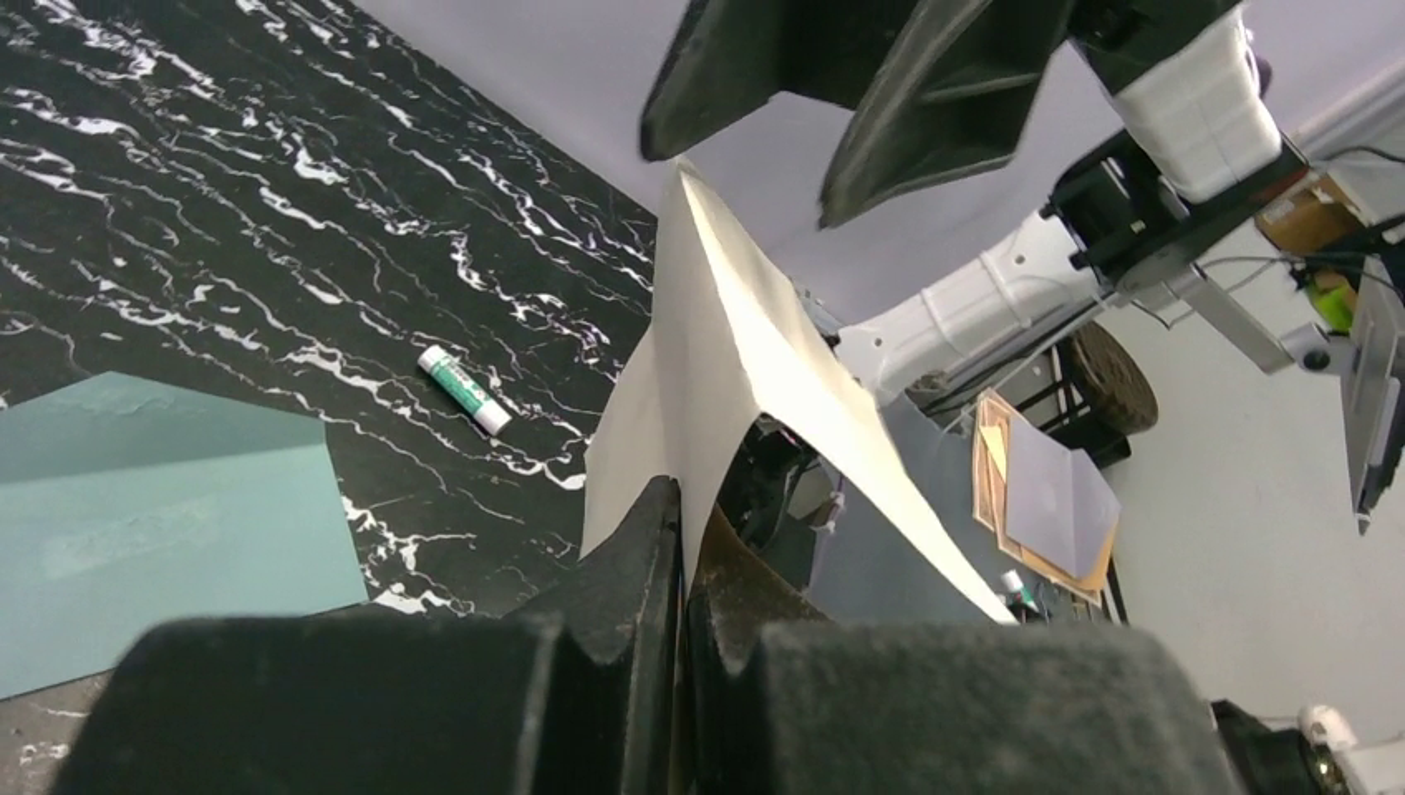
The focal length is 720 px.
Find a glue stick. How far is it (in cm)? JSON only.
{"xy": [441, 365], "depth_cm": 54.3}
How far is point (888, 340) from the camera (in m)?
0.576
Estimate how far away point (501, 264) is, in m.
0.654
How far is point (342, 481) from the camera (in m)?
0.471
